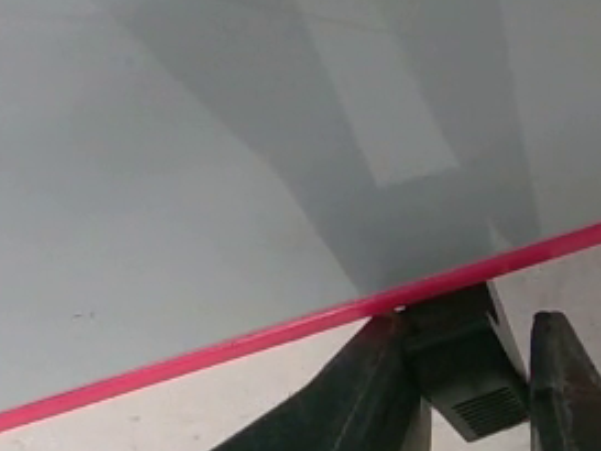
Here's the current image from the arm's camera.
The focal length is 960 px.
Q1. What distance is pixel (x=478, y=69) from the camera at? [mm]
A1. 139 millimeters

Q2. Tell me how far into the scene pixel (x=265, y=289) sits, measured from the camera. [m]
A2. 0.165 meters

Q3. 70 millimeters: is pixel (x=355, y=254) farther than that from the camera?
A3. Yep

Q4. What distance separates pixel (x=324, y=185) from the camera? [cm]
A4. 15.3 centimeters

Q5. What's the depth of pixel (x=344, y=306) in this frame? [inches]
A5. 6.4 inches

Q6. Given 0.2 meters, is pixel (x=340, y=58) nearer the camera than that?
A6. Yep

